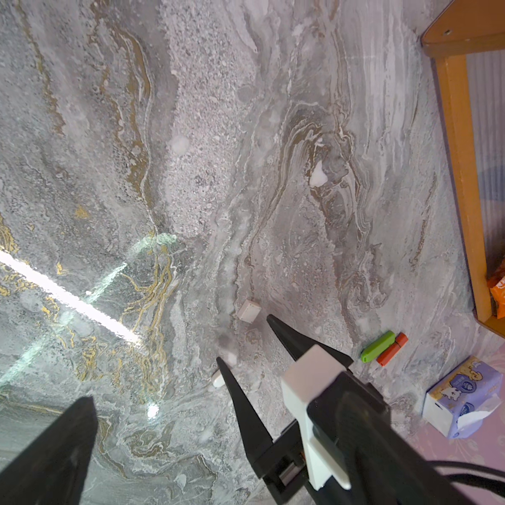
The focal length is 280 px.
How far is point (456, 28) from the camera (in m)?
0.207
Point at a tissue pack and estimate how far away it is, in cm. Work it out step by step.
Location: (461, 400)
Opposite edges: (436, 428), (491, 367)
Size in the image = sqrt((491 - 436)**2 + (428 - 367)**2) = 82 px
True size ~ 15.8 cm
Depth = focal length * true size / size in the image = 280 * 15.8 / 82 = 54.0 cm
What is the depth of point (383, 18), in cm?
21.0
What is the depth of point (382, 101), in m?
0.240
